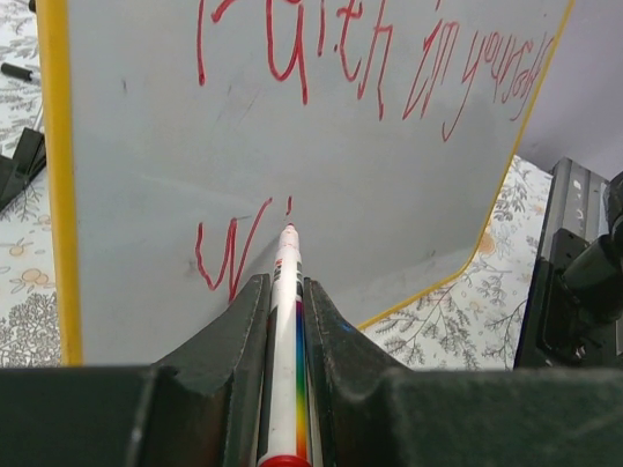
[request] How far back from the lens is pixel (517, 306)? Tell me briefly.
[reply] The distance between the lens and pixel (517, 306) is 42.8 centimeters.
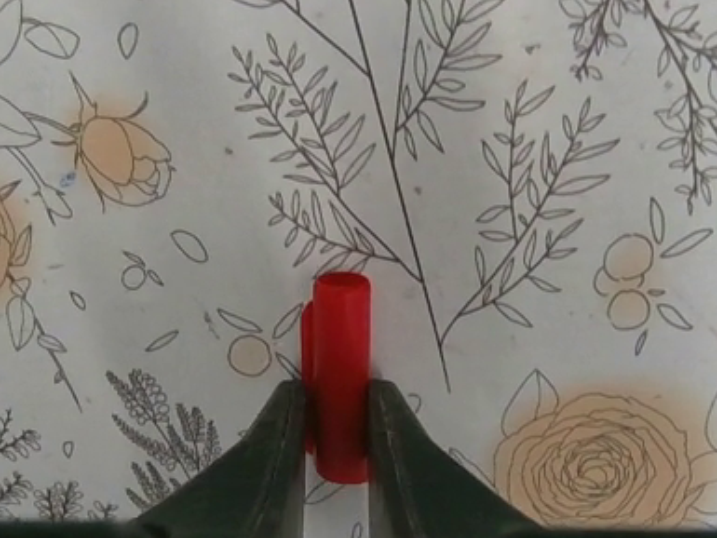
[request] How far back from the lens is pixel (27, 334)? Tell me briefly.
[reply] The distance between the lens and pixel (27, 334) is 15.2 centimeters.
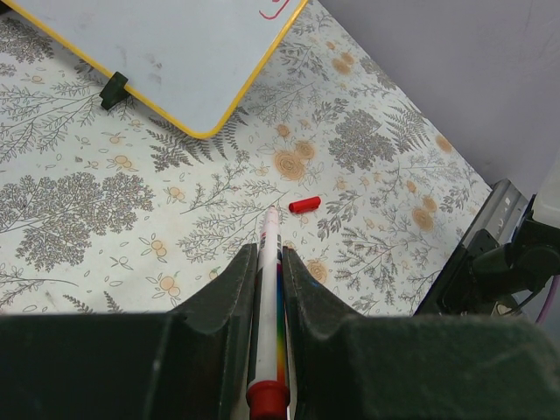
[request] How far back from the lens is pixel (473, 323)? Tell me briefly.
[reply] The distance between the lens and pixel (473, 323) is 3.4 centimeters.
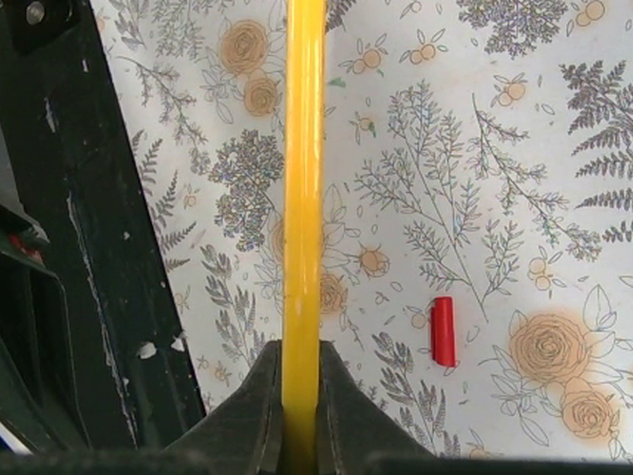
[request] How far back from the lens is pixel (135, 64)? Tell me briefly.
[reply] The distance between the lens and pixel (135, 64) is 46.0 centimeters.
